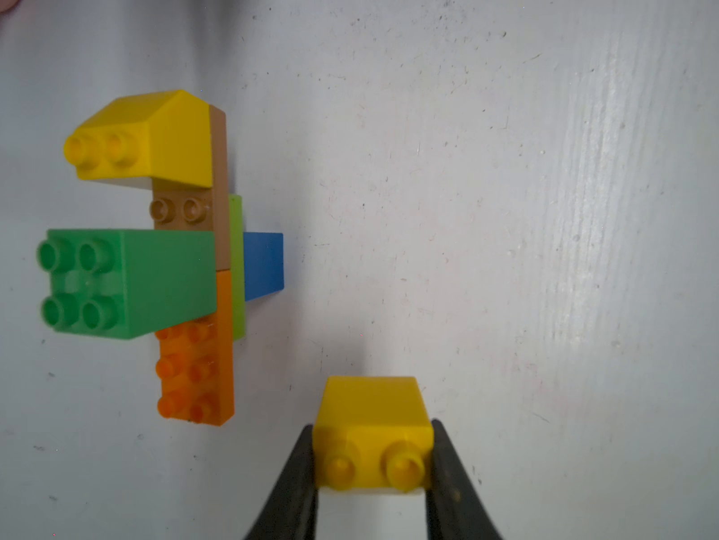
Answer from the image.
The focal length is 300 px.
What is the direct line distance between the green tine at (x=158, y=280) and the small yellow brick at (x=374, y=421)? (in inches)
3.2 inches.

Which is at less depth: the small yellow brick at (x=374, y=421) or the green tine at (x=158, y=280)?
The small yellow brick.

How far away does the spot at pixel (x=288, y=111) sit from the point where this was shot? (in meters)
0.174 meters.

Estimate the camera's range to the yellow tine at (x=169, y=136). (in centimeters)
10.4 centimeters.

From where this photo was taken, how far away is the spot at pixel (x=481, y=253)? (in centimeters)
15.4 centimeters.

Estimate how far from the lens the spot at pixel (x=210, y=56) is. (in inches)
7.2 inches.

